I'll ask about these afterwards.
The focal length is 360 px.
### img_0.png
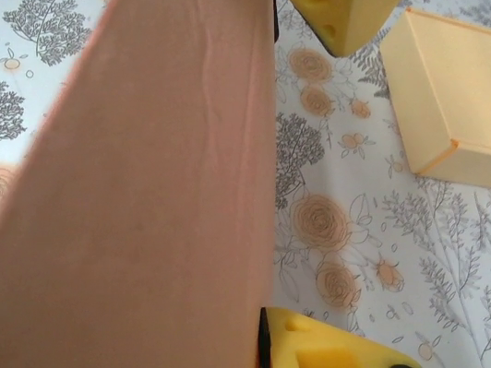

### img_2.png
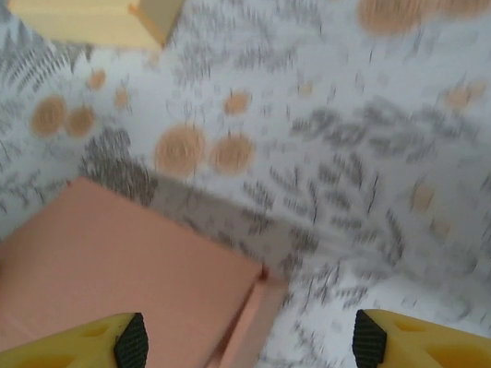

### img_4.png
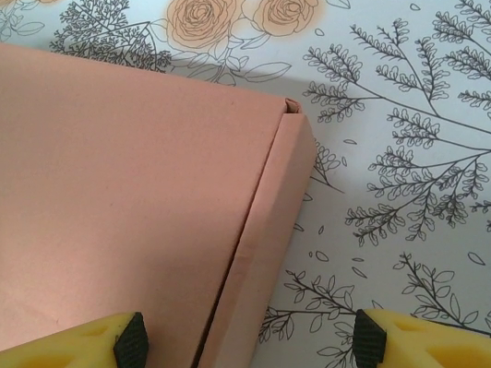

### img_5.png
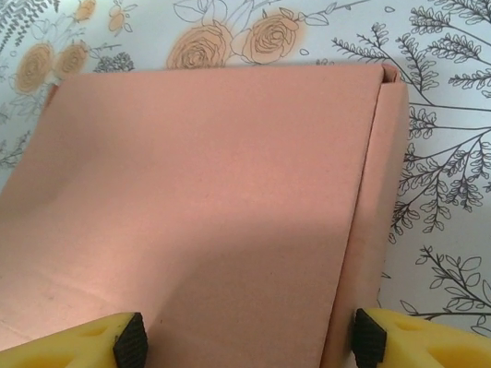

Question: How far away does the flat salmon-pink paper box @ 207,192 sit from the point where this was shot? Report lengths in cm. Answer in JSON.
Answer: {"answer_cm": 11.1}

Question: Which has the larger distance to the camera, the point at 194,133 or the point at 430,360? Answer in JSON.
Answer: {"answer": "point at 194,133"}

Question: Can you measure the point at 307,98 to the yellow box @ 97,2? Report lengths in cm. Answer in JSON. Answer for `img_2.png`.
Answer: {"answer_cm": 17.7}

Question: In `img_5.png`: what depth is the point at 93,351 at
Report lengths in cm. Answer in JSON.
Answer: {"answer_cm": 6.9}

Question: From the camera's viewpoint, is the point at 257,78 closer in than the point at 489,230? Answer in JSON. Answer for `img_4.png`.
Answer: {"answer": false}

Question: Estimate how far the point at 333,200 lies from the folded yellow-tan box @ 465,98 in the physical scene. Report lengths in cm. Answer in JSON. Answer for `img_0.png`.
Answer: {"answer_cm": 13.3}

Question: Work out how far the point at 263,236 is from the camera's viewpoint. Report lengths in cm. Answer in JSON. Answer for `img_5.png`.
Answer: {"answer_cm": 9.8}

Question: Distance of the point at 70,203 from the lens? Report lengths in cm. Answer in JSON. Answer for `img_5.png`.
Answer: {"answer_cm": 13.3}

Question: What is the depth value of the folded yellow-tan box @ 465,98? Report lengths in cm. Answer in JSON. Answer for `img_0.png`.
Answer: {"answer_cm": 27.2}

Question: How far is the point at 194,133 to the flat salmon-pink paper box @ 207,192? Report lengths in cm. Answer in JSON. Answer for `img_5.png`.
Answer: {"answer_cm": 2.3}

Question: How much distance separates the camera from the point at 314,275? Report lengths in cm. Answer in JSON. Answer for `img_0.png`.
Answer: {"answer_cm": 21.8}

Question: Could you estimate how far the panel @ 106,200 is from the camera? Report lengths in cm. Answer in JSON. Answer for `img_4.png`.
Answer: {"answer_cm": 11.1}

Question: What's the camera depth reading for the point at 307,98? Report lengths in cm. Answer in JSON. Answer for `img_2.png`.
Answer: {"answer_cm": 23.7}

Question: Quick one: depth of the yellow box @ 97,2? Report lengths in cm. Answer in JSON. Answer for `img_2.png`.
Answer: {"answer_cm": 27.3}

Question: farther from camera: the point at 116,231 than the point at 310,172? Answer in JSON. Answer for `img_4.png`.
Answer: {"answer": false}

